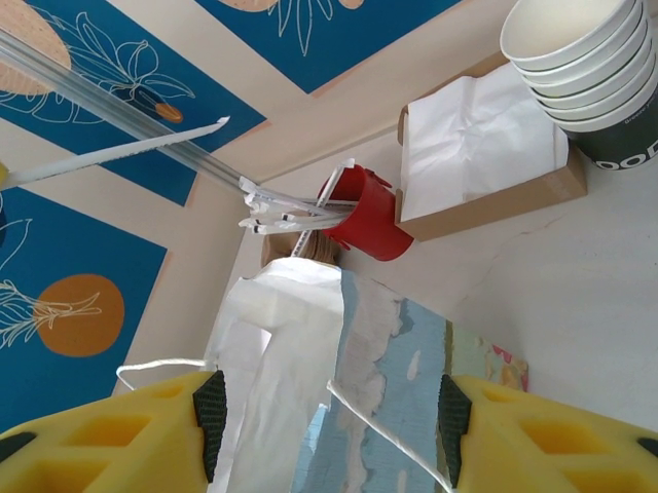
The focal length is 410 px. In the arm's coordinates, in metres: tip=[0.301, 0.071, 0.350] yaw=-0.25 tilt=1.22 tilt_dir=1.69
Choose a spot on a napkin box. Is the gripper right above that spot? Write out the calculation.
Napkin box: pixel (560, 185)
Going straight down, the gripper lands at: (657, 486)
Error right in the image ≈ 0.024 m (as if seen from straight overhead; perspective puts the point's pixel left of the landing spot)
Error up in the image ≈ 0.258 m
Image right, in the arm's axes = (cos(yaw), sin(yaw)) = (cos(-0.25), sin(-0.25)) = (0.969, -0.247)
Image up, in the arm's axes = (-sin(yaw), cos(yaw)) = (0.247, 0.969)
Move = error right · image right + error up · image up = 0.024 · (0.969, -0.247) + 0.258 · (0.247, 0.969) = (0.087, 0.244) m
Goal = tip + move = (0.301, 0.071) + (0.087, 0.244) = (0.388, 0.315) m
Distance to move = √(0.087² + 0.244²) = 0.259 m
Lined up (within 0.02 m)? 0.259 ≥ 0.02, so no
